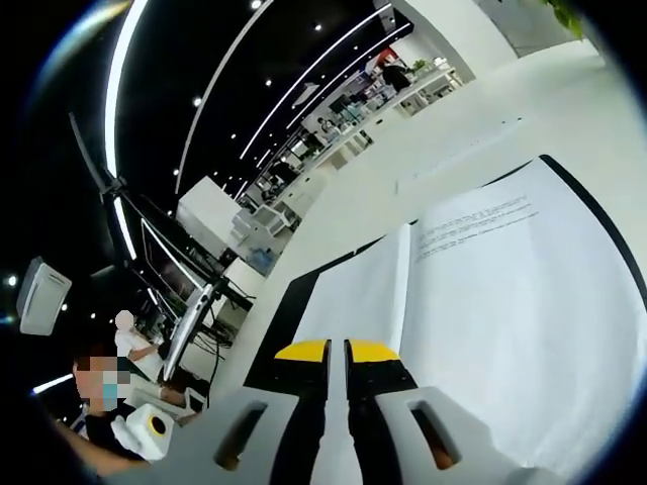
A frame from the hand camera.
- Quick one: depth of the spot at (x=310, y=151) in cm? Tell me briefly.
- I'd estimate 521.0 cm.
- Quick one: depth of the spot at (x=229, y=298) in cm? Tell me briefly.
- I'd estimate 62.3 cm.
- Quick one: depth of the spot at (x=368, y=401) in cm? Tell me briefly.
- I'd estimate 6.2 cm.
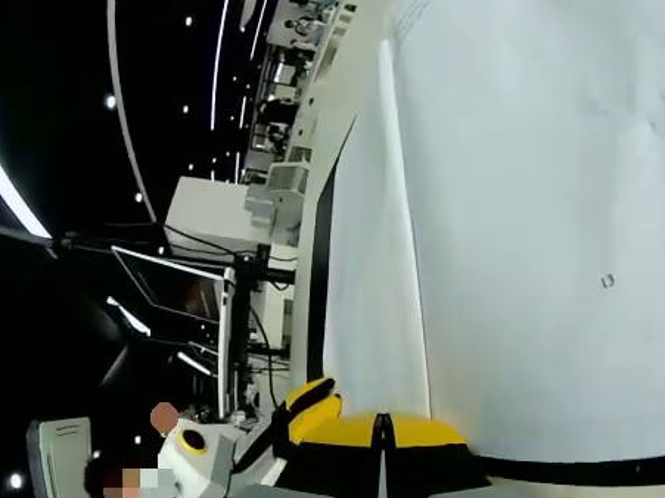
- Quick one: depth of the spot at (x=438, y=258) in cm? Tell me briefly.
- I'd estimate 10.8 cm.
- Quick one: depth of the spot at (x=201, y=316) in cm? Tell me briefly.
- I'd estimate 78.5 cm.
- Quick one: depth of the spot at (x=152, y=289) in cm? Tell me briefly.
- I'd estimate 65.7 cm.
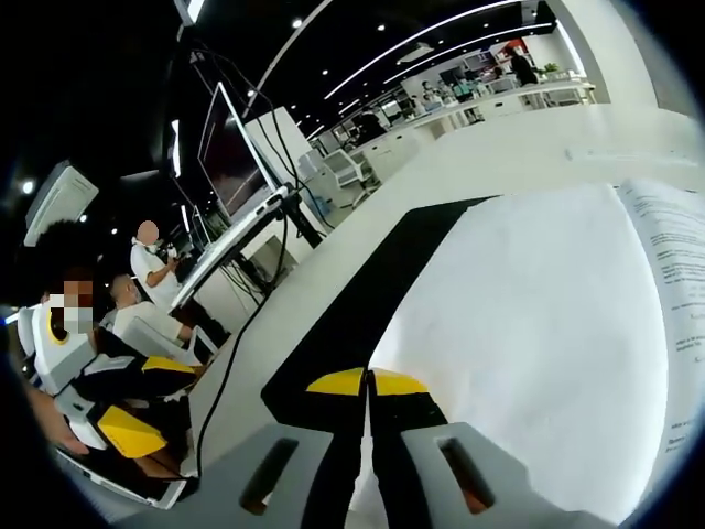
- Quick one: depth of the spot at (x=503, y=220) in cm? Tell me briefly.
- I'd estimate 19.7 cm.
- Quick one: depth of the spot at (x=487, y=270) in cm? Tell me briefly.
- I'd estimate 16.5 cm.
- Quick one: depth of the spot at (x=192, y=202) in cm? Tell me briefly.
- I'd estimate 104.5 cm.
